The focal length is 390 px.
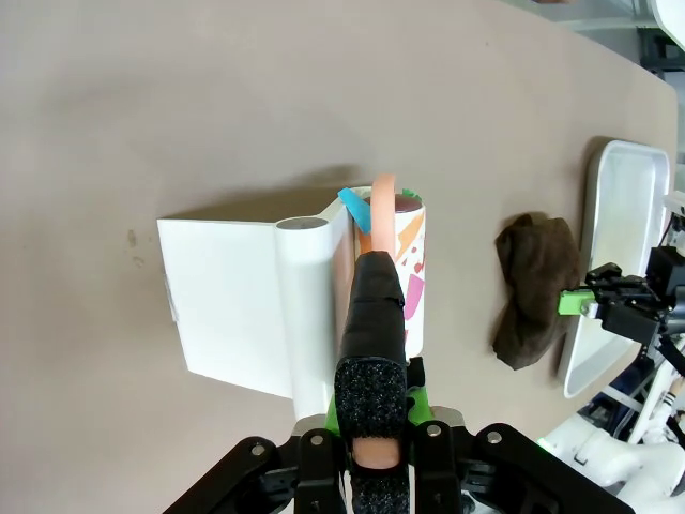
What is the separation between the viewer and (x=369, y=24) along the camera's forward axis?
0.755ft

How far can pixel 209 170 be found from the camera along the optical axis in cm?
21.5

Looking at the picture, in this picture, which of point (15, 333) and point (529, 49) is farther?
point (529, 49)

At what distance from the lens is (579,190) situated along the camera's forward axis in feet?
1.280

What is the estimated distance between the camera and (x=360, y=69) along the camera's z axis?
0.778 feet

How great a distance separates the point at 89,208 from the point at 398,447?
201 mm

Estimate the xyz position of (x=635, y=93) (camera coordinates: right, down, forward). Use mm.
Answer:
(434, -250, 418)

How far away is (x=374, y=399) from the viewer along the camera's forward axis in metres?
0.098

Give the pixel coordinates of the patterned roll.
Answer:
(404, 269)

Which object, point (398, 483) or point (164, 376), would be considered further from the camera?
point (164, 376)

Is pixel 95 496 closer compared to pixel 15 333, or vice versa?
pixel 15 333

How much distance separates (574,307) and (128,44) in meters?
0.415

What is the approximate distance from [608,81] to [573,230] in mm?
208

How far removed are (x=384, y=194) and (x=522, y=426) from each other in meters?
0.483

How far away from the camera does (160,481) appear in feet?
0.842

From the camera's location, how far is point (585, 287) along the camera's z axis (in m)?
0.334

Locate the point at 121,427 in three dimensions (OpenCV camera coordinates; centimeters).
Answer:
(-15.9, 11.9, 23.1)

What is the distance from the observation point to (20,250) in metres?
0.172
